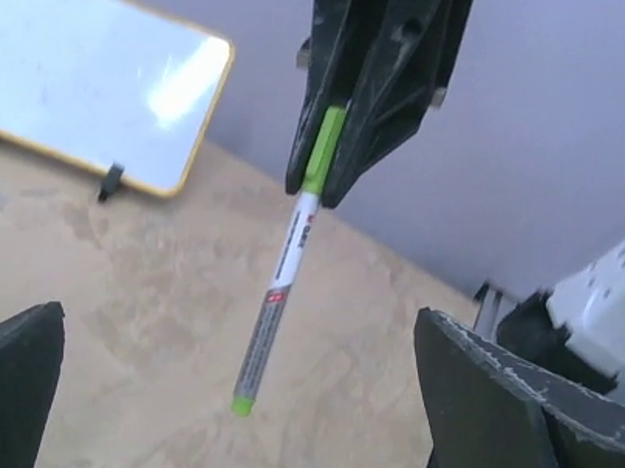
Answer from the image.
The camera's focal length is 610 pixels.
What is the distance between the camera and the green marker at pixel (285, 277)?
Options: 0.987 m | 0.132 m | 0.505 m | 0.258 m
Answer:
0.258 m
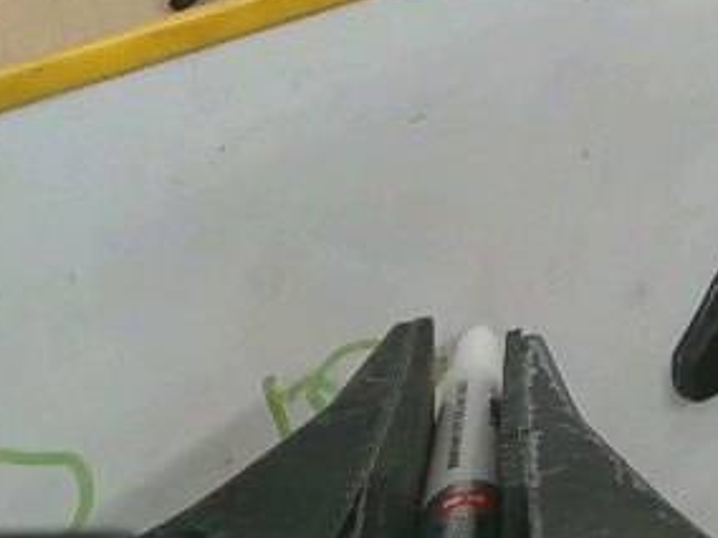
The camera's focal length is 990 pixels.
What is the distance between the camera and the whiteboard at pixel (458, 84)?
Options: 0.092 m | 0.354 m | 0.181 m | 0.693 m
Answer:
0.181 m
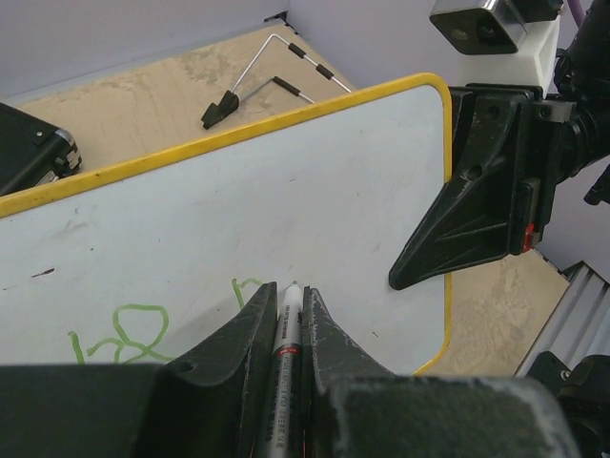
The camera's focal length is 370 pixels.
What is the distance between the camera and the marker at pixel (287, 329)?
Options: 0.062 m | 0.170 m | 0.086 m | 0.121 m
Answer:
0.121 m
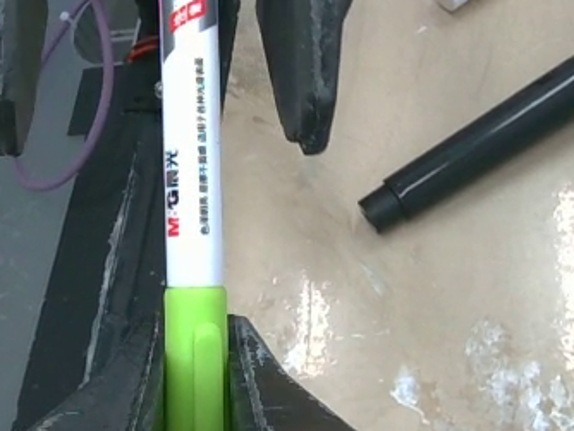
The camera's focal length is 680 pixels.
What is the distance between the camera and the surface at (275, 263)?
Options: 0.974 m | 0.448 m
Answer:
0.448 m
